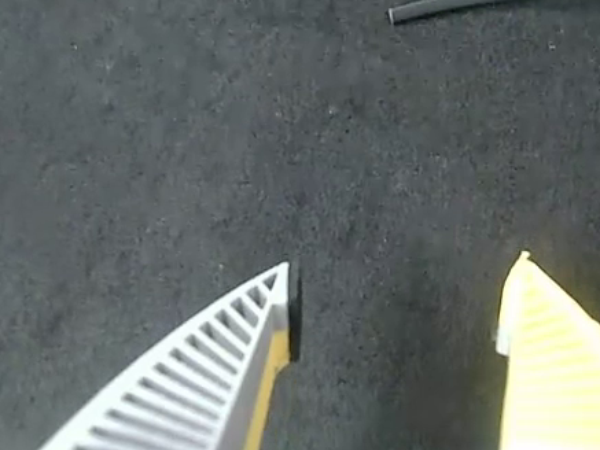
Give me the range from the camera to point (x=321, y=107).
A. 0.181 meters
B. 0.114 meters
A.
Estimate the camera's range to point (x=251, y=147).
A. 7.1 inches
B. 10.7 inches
A.
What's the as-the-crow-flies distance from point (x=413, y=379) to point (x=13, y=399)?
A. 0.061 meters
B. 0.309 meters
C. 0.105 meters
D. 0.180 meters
C.
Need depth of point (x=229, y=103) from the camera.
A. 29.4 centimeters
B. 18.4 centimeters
B.
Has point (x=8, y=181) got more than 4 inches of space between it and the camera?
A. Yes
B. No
A.
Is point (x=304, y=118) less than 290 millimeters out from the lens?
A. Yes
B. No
A.
